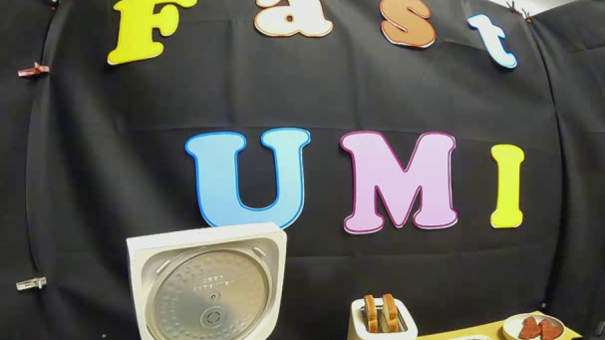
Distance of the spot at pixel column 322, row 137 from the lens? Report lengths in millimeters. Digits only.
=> 842
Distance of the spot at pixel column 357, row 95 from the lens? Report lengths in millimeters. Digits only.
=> 868
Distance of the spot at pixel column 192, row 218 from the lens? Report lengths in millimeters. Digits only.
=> 773
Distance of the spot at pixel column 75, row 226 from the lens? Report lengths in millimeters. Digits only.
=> 700
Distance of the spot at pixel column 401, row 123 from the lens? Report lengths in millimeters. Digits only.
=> 866
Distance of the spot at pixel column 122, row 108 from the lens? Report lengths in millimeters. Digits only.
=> 771
